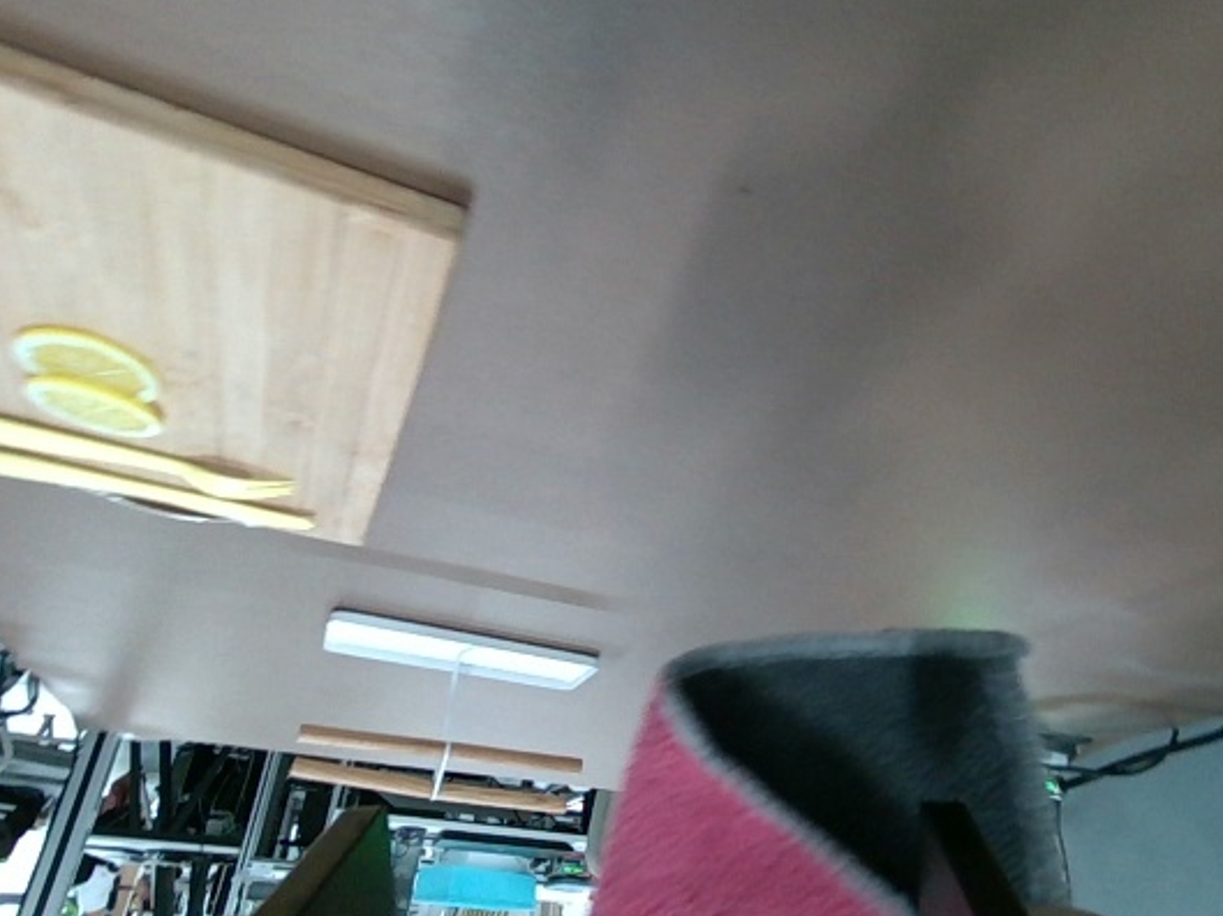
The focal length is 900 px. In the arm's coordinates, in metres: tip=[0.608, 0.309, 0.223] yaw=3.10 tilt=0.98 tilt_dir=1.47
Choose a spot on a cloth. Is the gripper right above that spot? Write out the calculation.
Cloth: pixel (771, 877)
Going straight down, the gripper lands at: (735, 26)
Offset right in the picture ≈ 0.023 m
Offset up in the picture ≈ -0.049 m
Picture right, in the arm's axes = (cos(yaw), sin(yaw)) = (cos(3.10), sin(3.10)) = (-0.999, 0.042)
Picture up, in the arm's axes = (-sin(yaw), cos(yaw)) = (-0.042, -0.999)
Move = offset right × picture right + offset up × picture up = 0.023 × (-0.999, 0.042) + (-0.049) × (-0.042, -0.999) = (-0.021, 0.050) m
Target = tip + move = (0.608, 0.309) + (-0.021, 0.050) = (0.587, 0.359) m
Distance to move = √((-0.021)² + 0.050²) = 0.054 m
Lined up (within 0.02 m)? 0.054 ≥ 0.02, so no
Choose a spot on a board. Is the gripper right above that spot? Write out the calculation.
Board: pixel (183, 371)
Going straight down, the gripper lands at: (735, 26)
Offset right in the picture ≈ -0.255 m
Offset up in the picture ≈ -0.173 m
Picture right, in the arm's axes = (cos(yaw), sin(yaw)) = (cos(3.10), sin(3.10)) = (-0.999, 0.042)
Picture up, in the arm's axes = (-sin(yaw), cos(yaw)) = (-0.042, -0.999)
Move = offset right × picture right + offset up × picture up = -0.255 × (-0.999, 0.042) + (-0.173) × (-0.042, -0.999) = (0.262, 0.162) m
Target = tip + move = (0.608, 0.309) + (0.262, 0.162) = (0.870, 0.471) m
Distance to move = √(0.262² + 0.162²) = 0.308 m
Lined up (within 0.02 m)? 0.308 ≥ 0.02, so no
